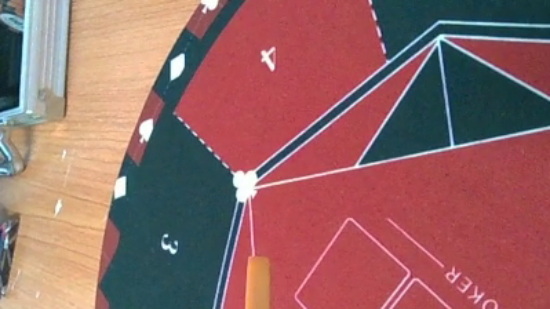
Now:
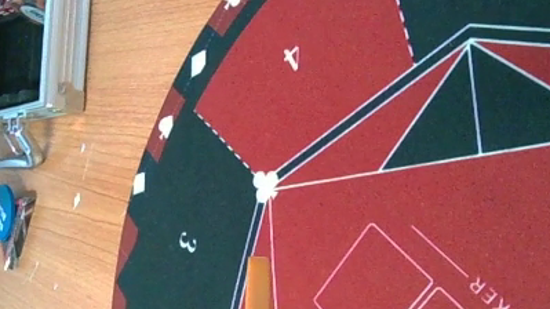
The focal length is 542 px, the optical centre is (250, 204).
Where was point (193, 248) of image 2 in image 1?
[175, 250]
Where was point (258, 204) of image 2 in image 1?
[238, 204]
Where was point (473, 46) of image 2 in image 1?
[443, 42]
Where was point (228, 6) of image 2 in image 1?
[205, 9]
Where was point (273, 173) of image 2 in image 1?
[252, 172]
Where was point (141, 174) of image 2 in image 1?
[122, 178]
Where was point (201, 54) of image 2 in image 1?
[180, 58]
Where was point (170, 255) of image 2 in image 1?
[152, 258]
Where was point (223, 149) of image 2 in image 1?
[203, 150]
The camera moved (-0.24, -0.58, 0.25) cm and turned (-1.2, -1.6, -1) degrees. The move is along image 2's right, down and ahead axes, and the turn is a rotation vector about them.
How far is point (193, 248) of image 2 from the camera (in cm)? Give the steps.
In image 1: (175, 250)
Lens distortion: small
Corrected for the turn = (175, 250) rotated by (1.2, 1.6, 1) degrees = (190, 237)
Parallax in y = 237 − 248 = -11 px
Pixels from centre = 237 − 204 = 33 px
Depth = (focal length × move down − pixels from centre × move ahead) ÷ parallax = (542 × (-0.58) − 33 × 0.25) ÷ (-11) = (-314.36 − 8.25) ÷ (-11) = -322.61 ÷ (-11) = 29.3 cm
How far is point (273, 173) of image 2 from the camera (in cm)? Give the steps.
In image 1: (252, 172)
Lens distortion: small
Corrected for the turn = (252, 172) rotated by (1.2, 1.6, 1) degrees = (268, 161)
Parallax in y = 161 − 173 = -12 px
Pixels from centre = 161 − 204 = -43 px
Depth = (focal length × move down − pixels from centre × move ahead) ÷ parallax = (542 × (-0.58) − (-43) × 0.25) ÷ (-12) = (-314.36 − (-10.75)) ÷ (-12) = -303.61 ÷ (-12) = 25.3 cm
